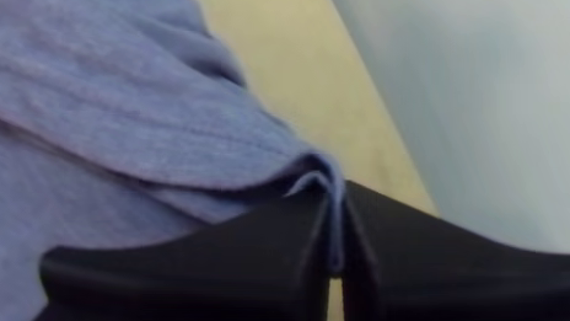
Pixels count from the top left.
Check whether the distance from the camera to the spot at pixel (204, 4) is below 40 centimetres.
Yes
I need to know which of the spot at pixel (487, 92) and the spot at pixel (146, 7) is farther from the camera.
Farther: the spot at pixel (487, 92)
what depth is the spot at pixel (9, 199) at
About 17 centimetres from the camera.
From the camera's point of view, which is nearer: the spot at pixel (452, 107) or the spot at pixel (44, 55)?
The spot at pixel (44, 55) is closer to the camera.
